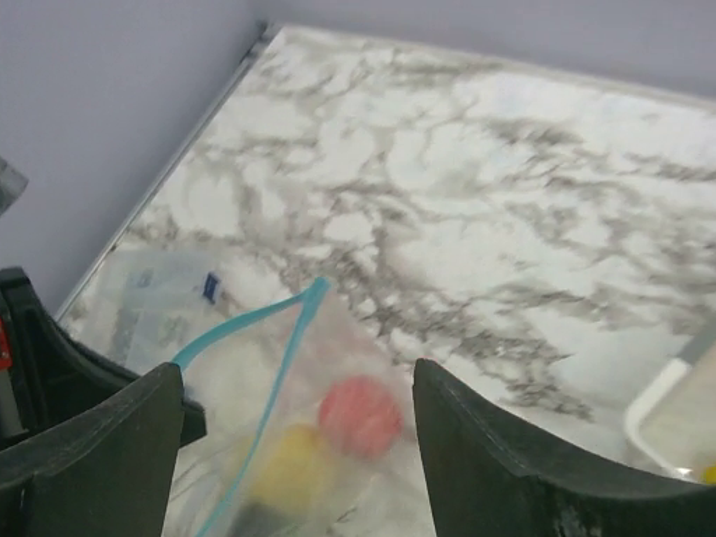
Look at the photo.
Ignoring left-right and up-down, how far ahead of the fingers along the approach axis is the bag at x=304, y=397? 185 mm
